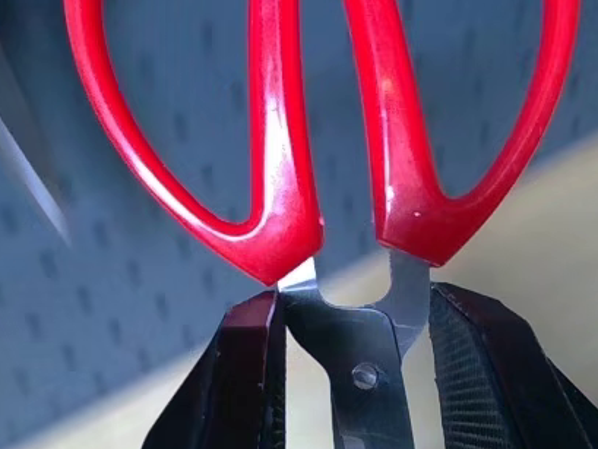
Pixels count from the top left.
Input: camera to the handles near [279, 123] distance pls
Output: About 8.8 centimeters from the camera.
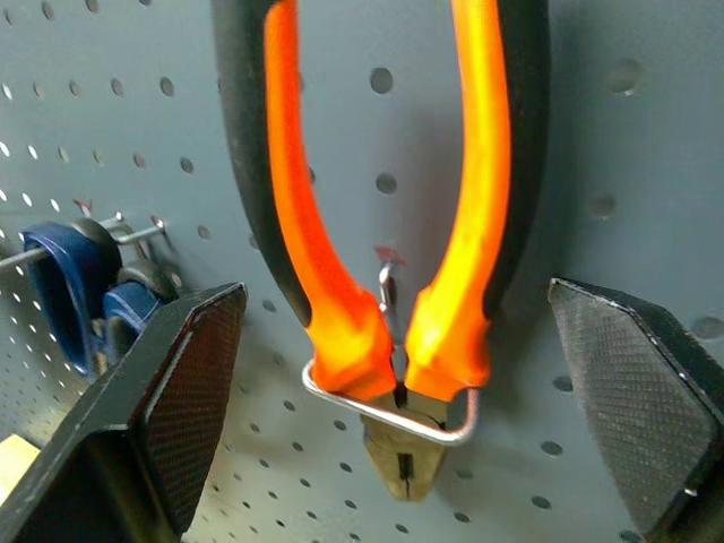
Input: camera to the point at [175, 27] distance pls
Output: About 12.2 centimeters from the camera.
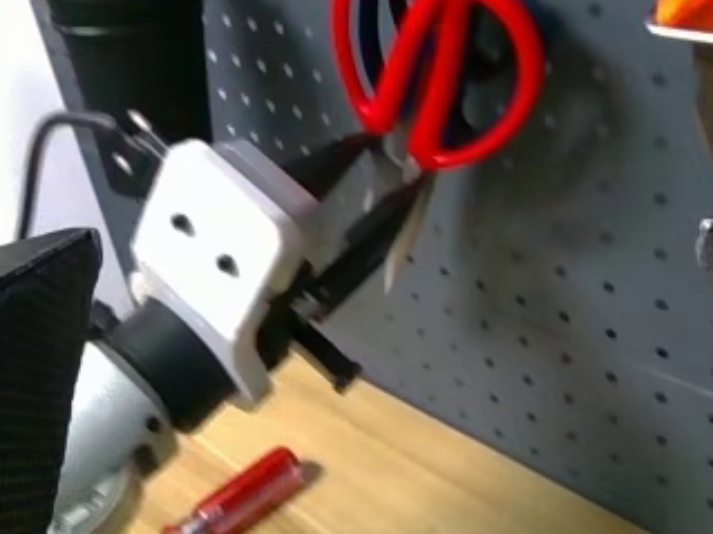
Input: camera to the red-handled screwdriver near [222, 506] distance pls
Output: About 49.0 centimeters from the camera.
